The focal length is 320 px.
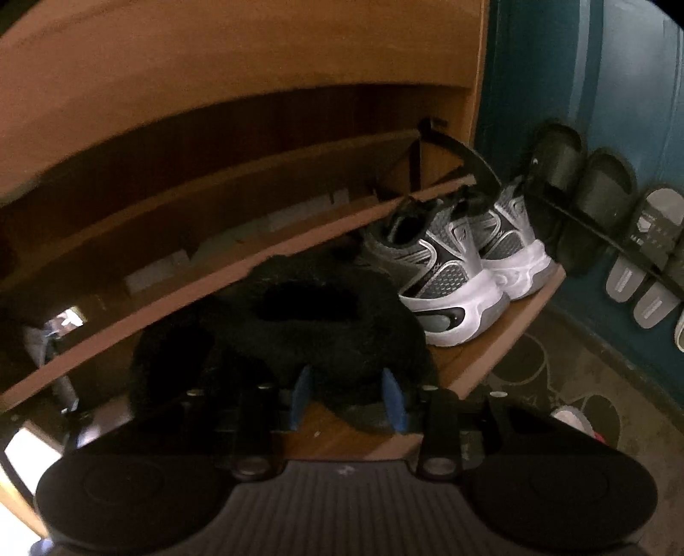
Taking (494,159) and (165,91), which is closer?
(165,91)

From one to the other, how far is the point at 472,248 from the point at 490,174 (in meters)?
0.17

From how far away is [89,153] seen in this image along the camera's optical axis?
26.8cm

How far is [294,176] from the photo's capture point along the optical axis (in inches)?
13.80

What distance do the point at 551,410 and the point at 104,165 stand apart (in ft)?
2.44

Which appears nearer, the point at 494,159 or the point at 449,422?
the point at 449,422

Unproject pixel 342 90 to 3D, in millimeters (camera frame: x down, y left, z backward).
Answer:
(-335, 6, -439)

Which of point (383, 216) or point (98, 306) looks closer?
point (383, 216)

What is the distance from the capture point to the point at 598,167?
393 mm

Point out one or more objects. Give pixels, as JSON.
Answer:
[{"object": "black fuzzy slipper", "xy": [325, 325]}]

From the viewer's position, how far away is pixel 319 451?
188mm

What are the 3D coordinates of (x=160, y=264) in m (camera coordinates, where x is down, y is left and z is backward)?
(-0.050, 0.283, -0.425)

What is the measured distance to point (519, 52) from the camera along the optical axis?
1.346 feet

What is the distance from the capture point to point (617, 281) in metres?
0.45

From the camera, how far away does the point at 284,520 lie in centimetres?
4.2

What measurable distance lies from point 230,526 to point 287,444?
17.3cm

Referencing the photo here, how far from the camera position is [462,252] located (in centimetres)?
23.9

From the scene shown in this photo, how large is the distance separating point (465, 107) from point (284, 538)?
1.423 feet
